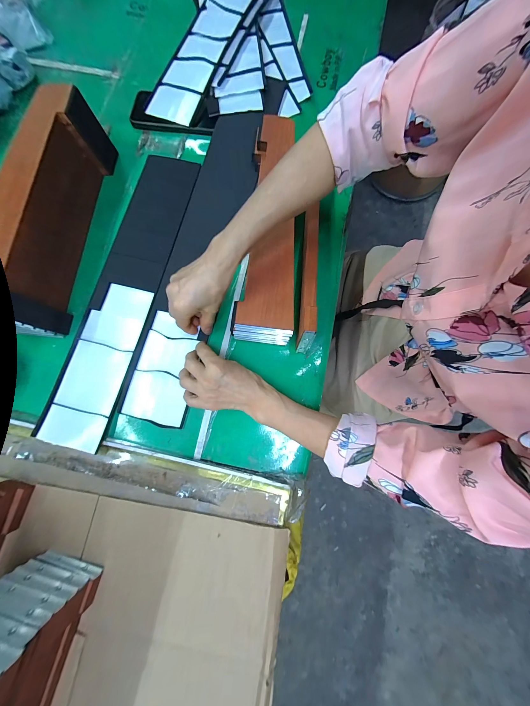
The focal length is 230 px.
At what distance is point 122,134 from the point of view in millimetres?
430

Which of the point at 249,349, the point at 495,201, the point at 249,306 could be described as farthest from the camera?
the point at 249,349

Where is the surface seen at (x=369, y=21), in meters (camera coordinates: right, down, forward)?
(0.220, -0.699, 0.483)

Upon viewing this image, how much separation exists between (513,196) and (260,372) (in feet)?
0.94

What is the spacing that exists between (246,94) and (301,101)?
0.345 feet

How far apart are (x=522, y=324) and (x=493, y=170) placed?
118 millimetres

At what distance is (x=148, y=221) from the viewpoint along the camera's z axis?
1.253 ft

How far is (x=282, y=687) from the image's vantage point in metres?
0.81

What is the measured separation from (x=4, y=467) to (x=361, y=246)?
1404 millimetres

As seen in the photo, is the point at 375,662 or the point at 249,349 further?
the point at 375,662

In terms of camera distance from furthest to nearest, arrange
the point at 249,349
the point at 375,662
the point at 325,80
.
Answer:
1. the point at 375,662
2. the point at 325,80
3. the point at 249,349

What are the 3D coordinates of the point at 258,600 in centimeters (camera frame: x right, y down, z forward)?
(-0.8, 30.0, 27.8)

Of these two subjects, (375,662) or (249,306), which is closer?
(249,306)

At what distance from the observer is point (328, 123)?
219 mm

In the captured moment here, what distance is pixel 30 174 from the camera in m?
0.30

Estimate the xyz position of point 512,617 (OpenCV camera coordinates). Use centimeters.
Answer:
(93.8, 100.2, 86.6)

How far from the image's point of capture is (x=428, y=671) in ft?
2.69

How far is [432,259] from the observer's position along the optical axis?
197mm

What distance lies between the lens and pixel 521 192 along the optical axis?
14.6cm

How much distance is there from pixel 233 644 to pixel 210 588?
2.47 inches

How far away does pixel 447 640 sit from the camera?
0.84 m

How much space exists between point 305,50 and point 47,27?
1.709 feet

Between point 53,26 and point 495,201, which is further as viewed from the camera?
point 53,26
